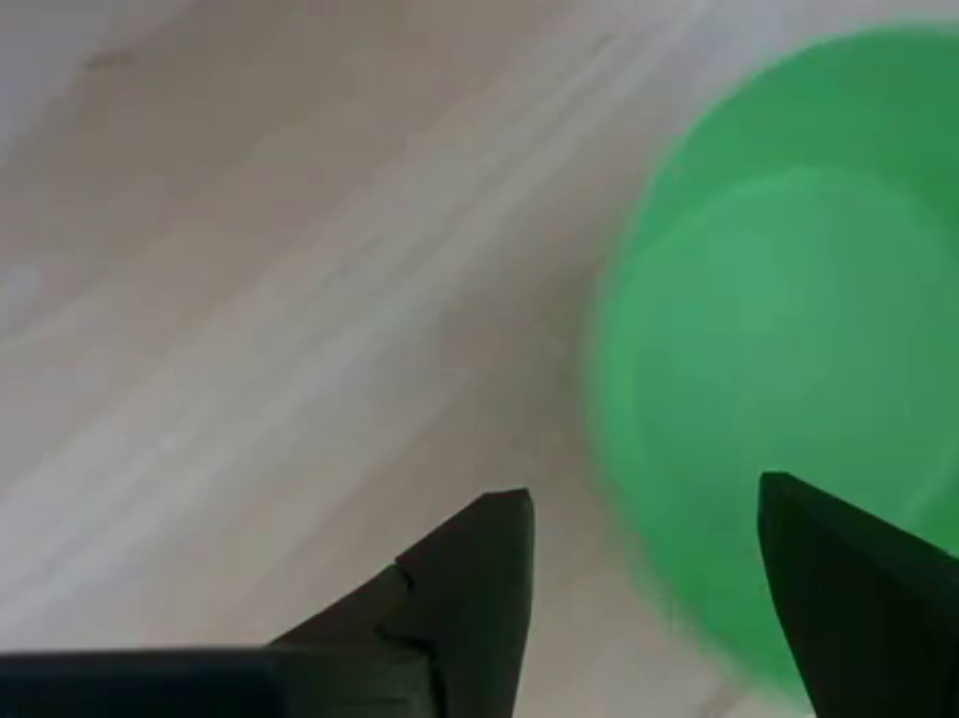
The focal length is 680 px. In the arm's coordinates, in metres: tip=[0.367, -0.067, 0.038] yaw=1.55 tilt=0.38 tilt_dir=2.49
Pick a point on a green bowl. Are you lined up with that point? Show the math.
Green bowl: pixel (901, 312)
Going straight down, the gripper lands at: (581, 458)
Offset right in the image ≈ 0.072 m
Offset up in the image ≈ 0.033 m
Image right, in the arm's axes = (cos(yaw), sin(yaw)) = (cos(1.55), sin(1.55)) = (0.021, 1.000)
Image up, in the arm's axes = (-sin(yaw), cos(yaw)) = (-1.000, 0.021)
Move = offset right × image right + offset up × image up = 0.072 × (0.021, 1.000) + 0.033 × (-1.000, 0.021) = (-0.031, 0.073) m
Target = tip + move = (0.367, -0.067) + (-0.031, 0.073) = (0.336, 0.006) m
Length of the move = √((-0.031)² + 0.073²) = 0.079 m
Lined up (within 0.02 m)? 0.079 ≥ 0.02, so no
